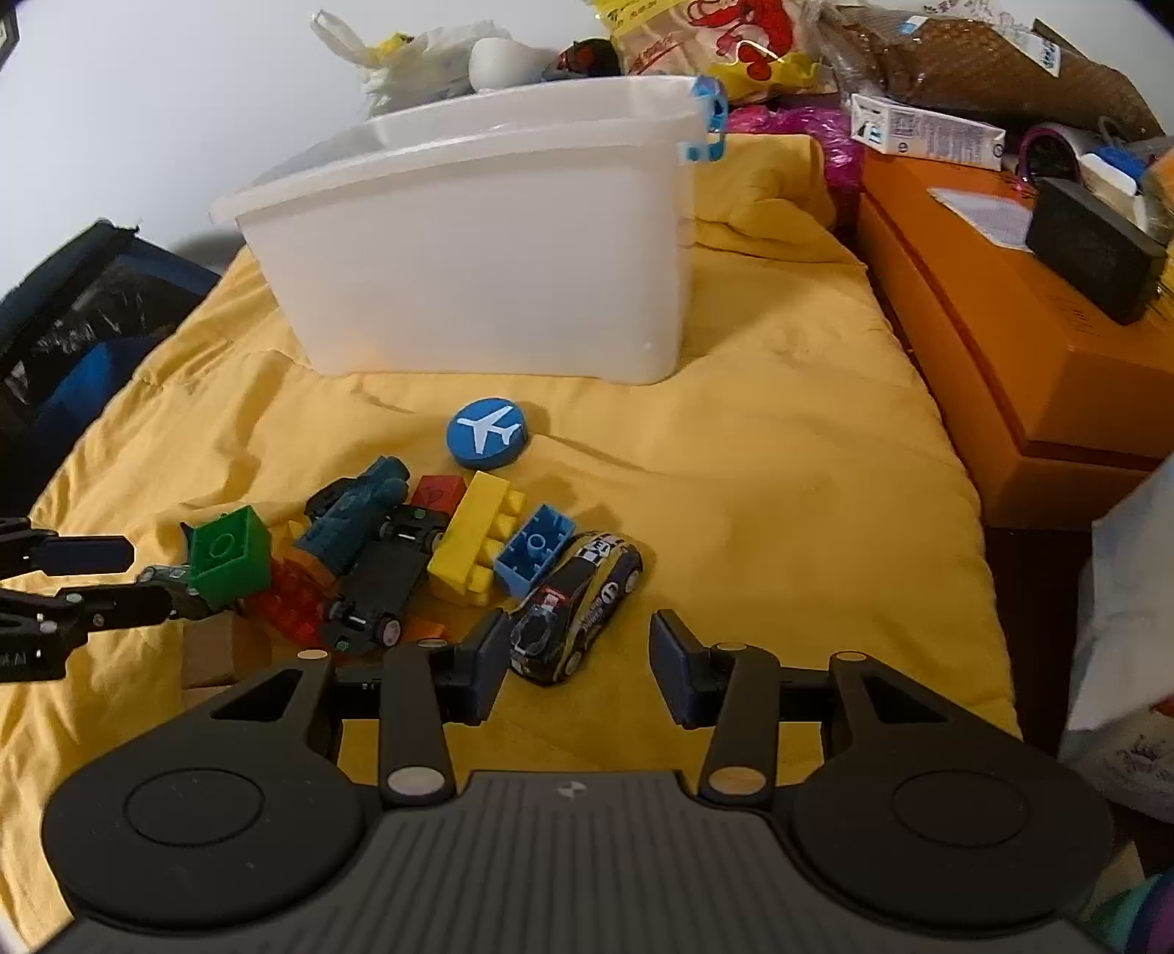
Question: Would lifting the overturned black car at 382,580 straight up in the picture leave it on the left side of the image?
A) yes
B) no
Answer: A) yes

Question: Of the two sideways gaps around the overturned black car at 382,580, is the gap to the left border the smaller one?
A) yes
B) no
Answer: A) yes

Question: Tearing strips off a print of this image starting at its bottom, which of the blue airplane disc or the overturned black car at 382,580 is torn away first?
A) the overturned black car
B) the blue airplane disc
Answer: A) the overturned black car

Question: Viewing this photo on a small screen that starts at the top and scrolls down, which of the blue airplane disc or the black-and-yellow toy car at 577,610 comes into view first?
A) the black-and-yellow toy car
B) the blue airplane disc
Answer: B) the blue airplane disc

